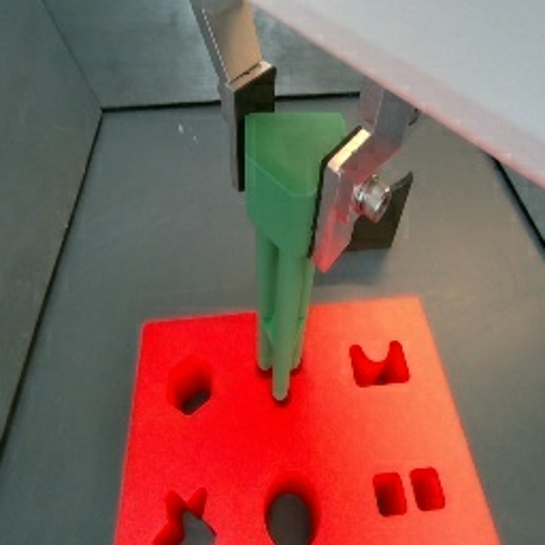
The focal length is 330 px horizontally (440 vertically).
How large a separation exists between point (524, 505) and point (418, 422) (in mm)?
105

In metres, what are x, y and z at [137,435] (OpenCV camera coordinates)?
(-0.088, 0.082, 0.225)

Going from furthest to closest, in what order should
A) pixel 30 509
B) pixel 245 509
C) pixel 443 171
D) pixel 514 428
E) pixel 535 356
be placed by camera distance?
pixel 443 171
pixel 535 356
pixel 514 428
pixel 30 509
pixel 245 509

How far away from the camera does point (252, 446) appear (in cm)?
22.2

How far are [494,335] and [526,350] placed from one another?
0.027m

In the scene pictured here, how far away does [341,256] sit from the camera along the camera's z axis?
361 millimetres

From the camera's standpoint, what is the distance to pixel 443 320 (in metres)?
0.322

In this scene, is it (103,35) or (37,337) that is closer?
(37,337)

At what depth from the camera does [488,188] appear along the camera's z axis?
16.13 inches

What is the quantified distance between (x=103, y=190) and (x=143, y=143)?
78 mm

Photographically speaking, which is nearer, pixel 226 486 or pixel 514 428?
pixel 226 486

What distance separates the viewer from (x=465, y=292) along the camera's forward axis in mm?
337

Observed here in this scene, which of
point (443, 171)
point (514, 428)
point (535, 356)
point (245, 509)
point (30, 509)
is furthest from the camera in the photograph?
point (443, 171)

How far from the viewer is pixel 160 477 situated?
0.698ft

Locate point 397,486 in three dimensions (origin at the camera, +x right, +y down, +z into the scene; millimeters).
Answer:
(85, 103, 215)

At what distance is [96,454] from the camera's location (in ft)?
0.877

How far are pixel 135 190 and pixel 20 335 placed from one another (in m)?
0.174

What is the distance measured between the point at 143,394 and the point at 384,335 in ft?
0.603

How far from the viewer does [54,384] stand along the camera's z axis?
0.295m

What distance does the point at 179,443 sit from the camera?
0.223 m

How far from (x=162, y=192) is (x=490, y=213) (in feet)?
1.289

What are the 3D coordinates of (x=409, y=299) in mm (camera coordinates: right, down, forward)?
(119, 15, 276)

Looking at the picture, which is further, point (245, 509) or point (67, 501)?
point (67, 501)
